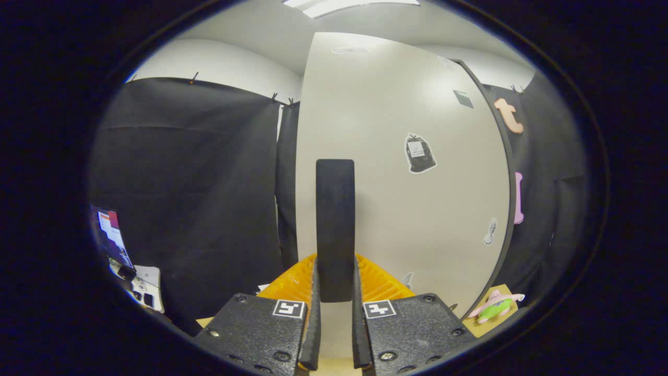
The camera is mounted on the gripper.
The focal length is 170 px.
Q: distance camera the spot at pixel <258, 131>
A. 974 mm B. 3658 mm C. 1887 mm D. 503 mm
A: A. 974 mm
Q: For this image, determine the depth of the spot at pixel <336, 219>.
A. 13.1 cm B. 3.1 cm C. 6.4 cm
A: A. 13.1 cm
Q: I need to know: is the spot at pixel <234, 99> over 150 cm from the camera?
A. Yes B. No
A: B. No
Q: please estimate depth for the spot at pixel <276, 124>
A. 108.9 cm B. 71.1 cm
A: A. 108.9 cm
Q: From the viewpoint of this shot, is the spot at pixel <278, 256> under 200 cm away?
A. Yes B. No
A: A. Yes
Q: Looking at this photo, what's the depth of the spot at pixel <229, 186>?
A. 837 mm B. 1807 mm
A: A. 837 mm
